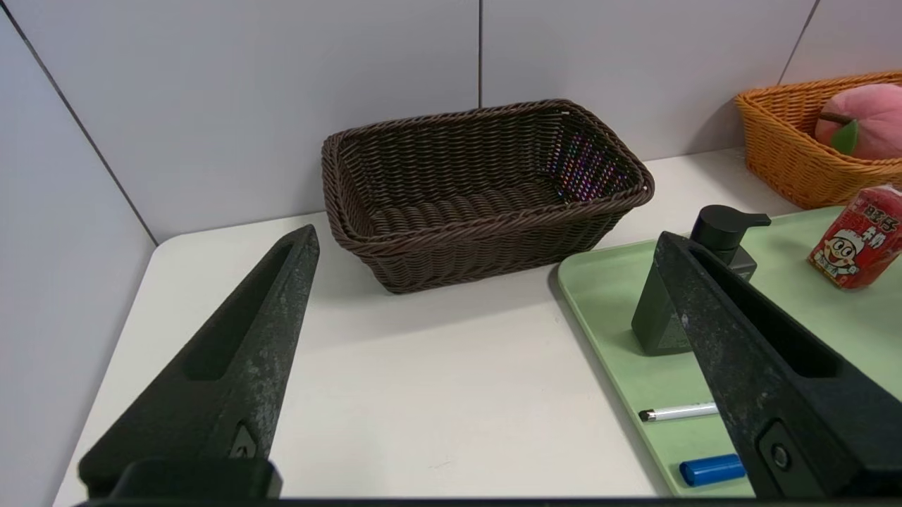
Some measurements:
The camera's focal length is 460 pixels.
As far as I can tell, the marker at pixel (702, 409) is thirty-four centimetres from the camera.
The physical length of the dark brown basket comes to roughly twenty-nine centimetres.
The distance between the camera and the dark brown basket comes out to fifty-six centimetres.
